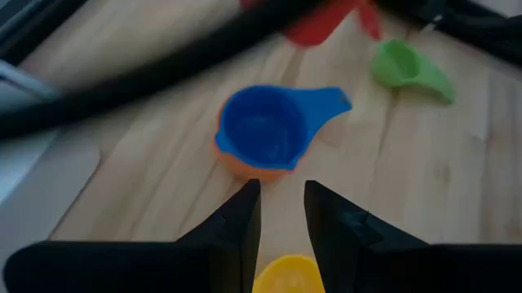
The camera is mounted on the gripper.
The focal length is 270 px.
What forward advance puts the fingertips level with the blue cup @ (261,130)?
15.9 centimeters.
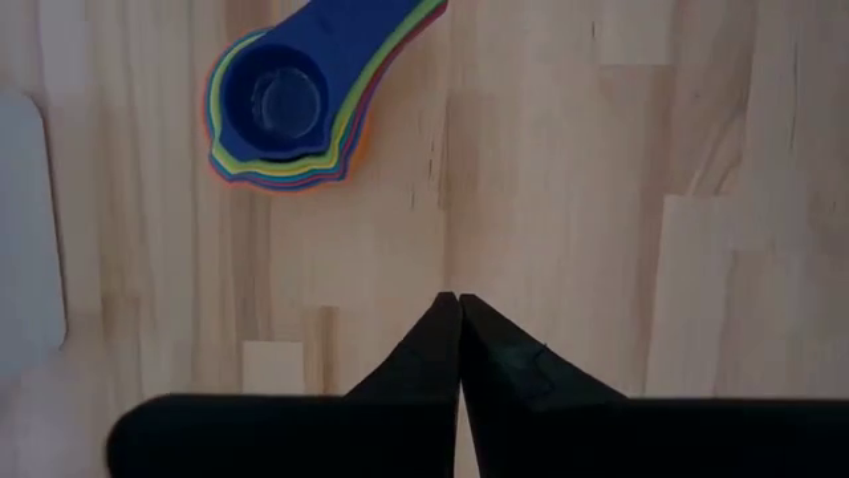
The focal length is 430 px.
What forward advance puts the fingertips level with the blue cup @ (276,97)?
12.5 centimeters.
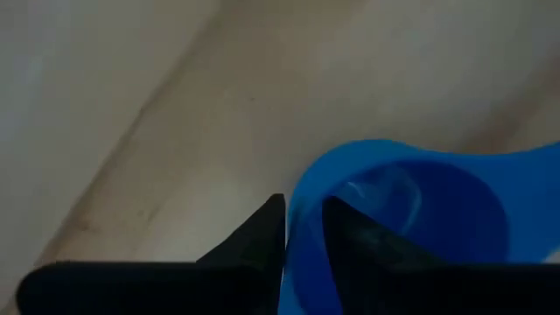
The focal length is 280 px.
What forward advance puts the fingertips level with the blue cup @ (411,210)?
2.4 centimeters.
